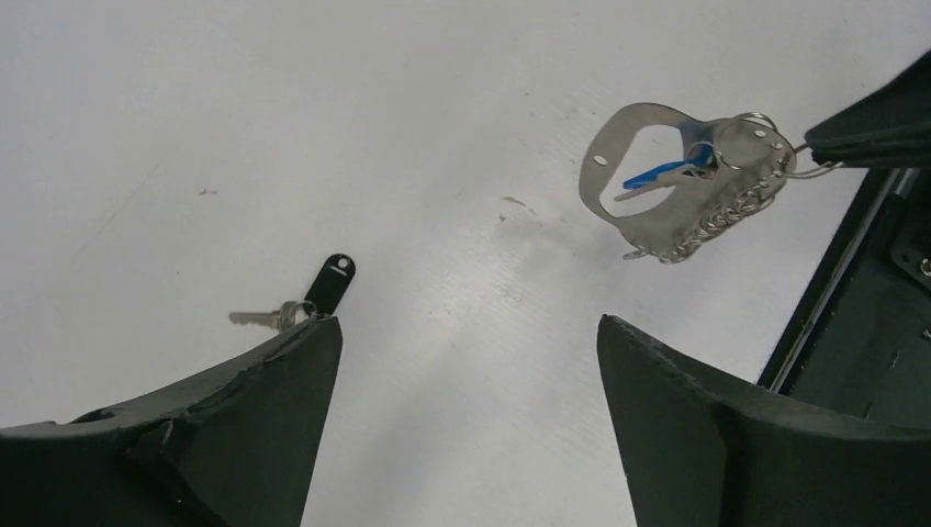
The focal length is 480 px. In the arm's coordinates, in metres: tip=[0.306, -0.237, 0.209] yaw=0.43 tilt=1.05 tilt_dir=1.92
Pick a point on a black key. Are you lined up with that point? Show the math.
Black key: pixel (296, 307)
Going straight down, the gripper lands at: (431, 338)
Offset right in the picture ≈ -0.091 m
Offset up in the picture ≈ 0.020 m
Picture right, in the arm's axes = (cos(yaw), sin(yaw)) = (cos(0.43), sin(0.43)) = (0.909, 0.417)
Picture up, in the arm's axes = (-sin(yaw), cos(yaw)) = (-0.417, 0.909)
Move = offset right × picture right + offset up × picture up = -0.091 × (0.909, 0.417) + 0.020 × (-0.417, 0.909) = (-0.091, -0.020) m
New position = tip + move = (0.306, -0.237) + (-0.091, -0.020) = (0.215, -0.257) m
Length of the move = √((-0.091)² + (-0.020)²) = 0.093 m
Lined up (within 0.02 m)? 0.093 ≥ 0.02, so no
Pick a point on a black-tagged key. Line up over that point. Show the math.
Black-tagged key: pixel (329, 283)
Going straight down, the gripper lands at: (431, 338)
Offset right in the picture ≈ -0.069 m
Offset up in the picture ≈ 0.036 m
Picture right, in the arm's axes = (cos(yaw), sin(yaw)) = (cos(0.43), sin(0.43)) = (0.909, 0.417)
Picture up, in the arm's axes = (-sin(yaw), cos(yaw)) = (-0.417, 0.909)
Move = offset right × picture right + offset up × picture up = -0.069 × (0.909, 0.417) + 0.036 × (-0.417, 0.909) = (-0.078, 0.004) m
New position = tip + move = (0.306, -0.237) + (-0.078, 0.004) = (0.228, -0.233) m
Length of the move = √((-0.078)² + 0.004²) = 0.078 m
Lined up to begin with (within 0.02 m)? 0.078 ≥ 0.02, so no
